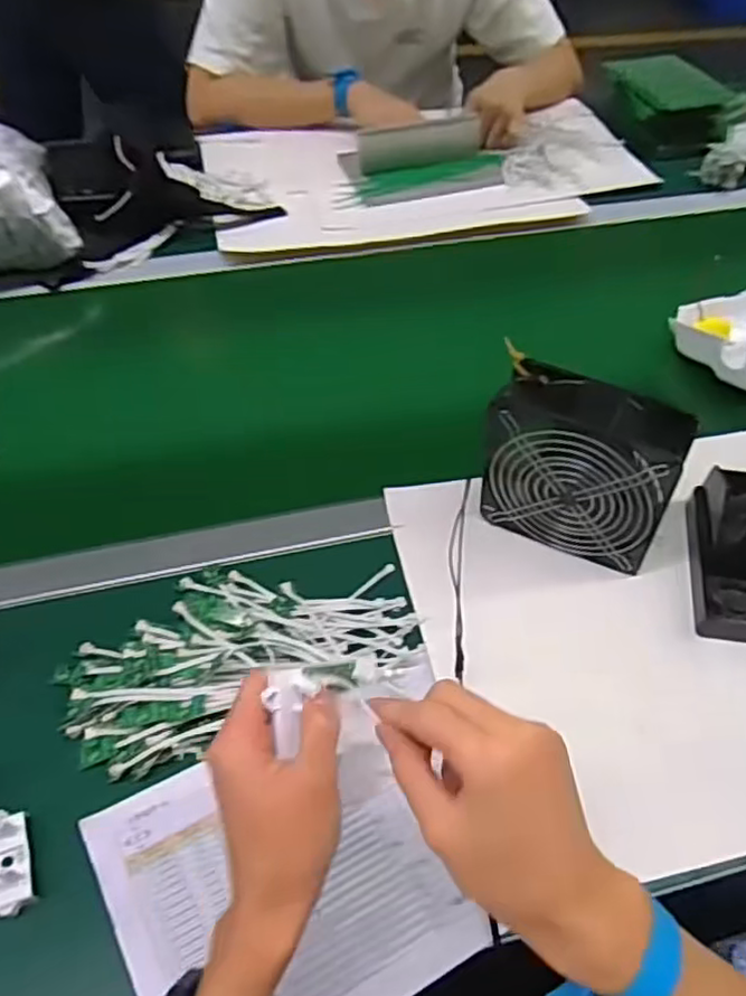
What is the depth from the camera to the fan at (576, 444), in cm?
61.2
